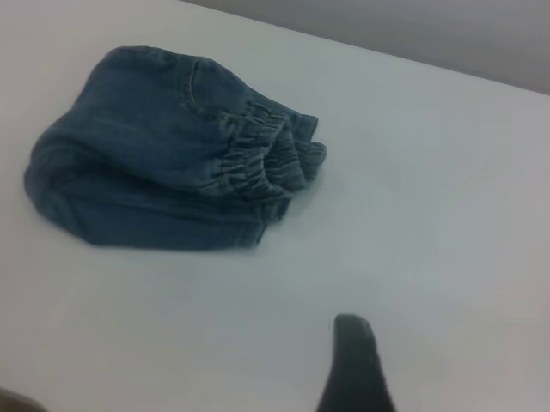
Tell me if the pants would slide into a 40 centimetres opening without touching the sides. Answer yes or no. -> yes
What's the as-the-crow-flies distance from the pants at (147, 162) to the waistband at (266, 159), in centimeters? -> 10.9 centimetres
Camera distance of the waistband, in centimeters? -> 48.7 centimetres
